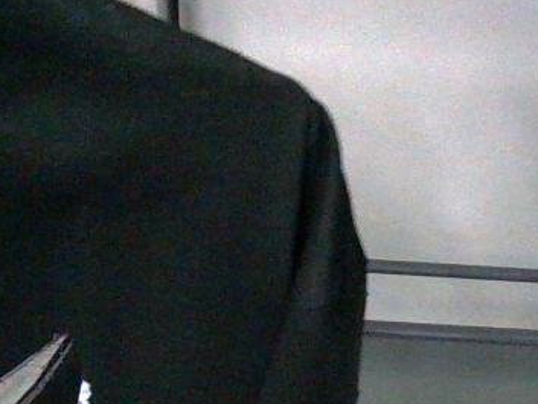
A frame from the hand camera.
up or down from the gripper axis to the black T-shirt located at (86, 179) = down
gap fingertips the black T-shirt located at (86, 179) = 6 inches
